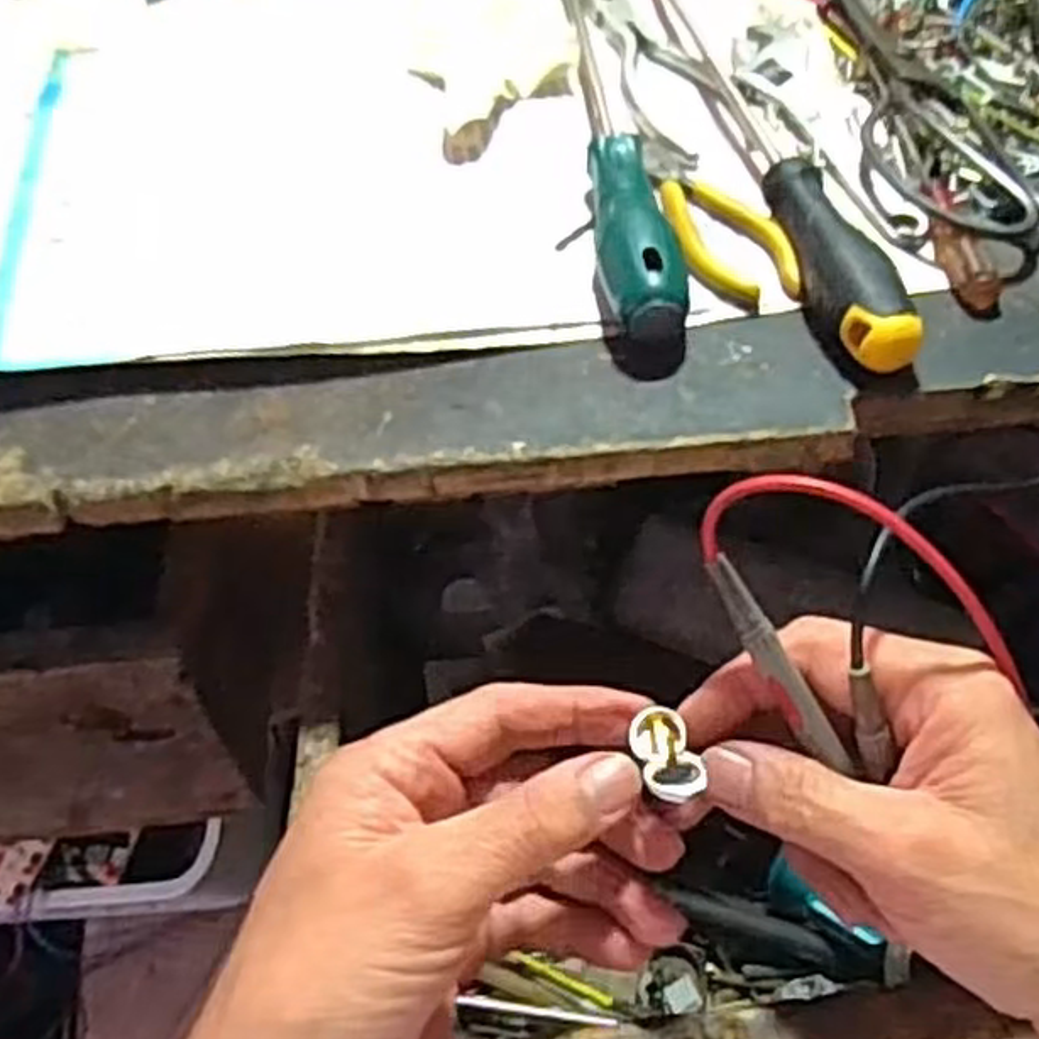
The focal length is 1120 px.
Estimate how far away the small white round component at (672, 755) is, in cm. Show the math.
Edge pixels: (647, 706), (685, 804)
True size ≈ 2.9 cm
Apparent size = √((685 − 647)² + (804 − 706)²) = 105 px
Depth = focal length × true size / apparent size = 1120 × 2.9 / 105 = 30.9 cm
